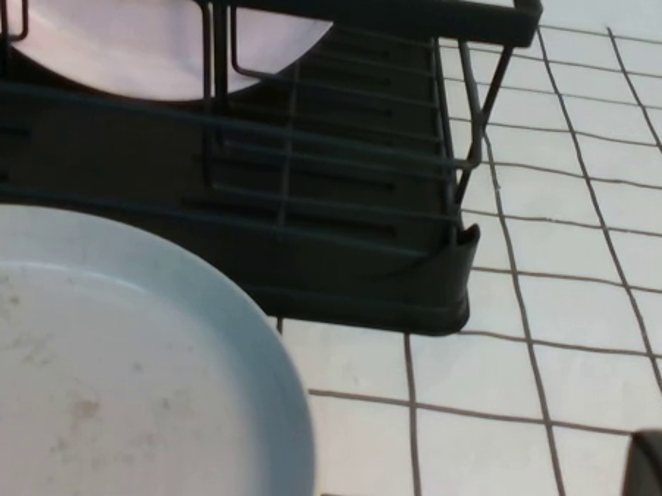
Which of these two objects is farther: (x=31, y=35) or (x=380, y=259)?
(x=31, y=35)

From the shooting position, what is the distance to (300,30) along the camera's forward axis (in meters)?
0.410

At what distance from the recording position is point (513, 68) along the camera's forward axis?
506 mm

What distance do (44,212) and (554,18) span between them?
37.0cm

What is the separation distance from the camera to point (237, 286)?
0.983 feet

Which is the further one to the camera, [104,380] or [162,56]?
[162,56]

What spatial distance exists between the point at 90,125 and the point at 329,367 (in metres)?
0.150

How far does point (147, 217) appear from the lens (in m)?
0.328

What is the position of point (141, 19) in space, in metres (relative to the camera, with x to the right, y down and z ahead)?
(-0.086, -0.104, 0.405)

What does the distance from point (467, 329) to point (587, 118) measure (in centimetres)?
18.6

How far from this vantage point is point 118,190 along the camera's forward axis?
346 mm

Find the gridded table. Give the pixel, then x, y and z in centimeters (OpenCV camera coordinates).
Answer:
[602,251], at (12.0, 0.2, 39.5)

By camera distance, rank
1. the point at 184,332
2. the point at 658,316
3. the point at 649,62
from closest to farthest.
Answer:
the point at 184,332
the point at 658,316
the point at 649,62

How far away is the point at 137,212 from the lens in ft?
1.077

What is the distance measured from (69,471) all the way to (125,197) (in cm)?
11.6

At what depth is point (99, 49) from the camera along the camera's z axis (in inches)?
15.84

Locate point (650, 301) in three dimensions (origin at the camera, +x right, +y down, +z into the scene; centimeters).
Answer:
(13.4, 2.3, 37.6)

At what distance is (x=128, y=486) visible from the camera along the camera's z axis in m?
0.264
